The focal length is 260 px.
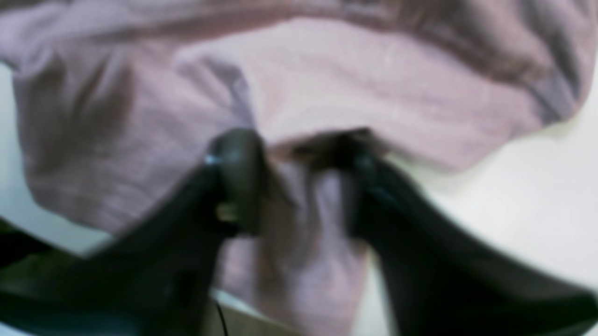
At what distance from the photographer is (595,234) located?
0.112 meters
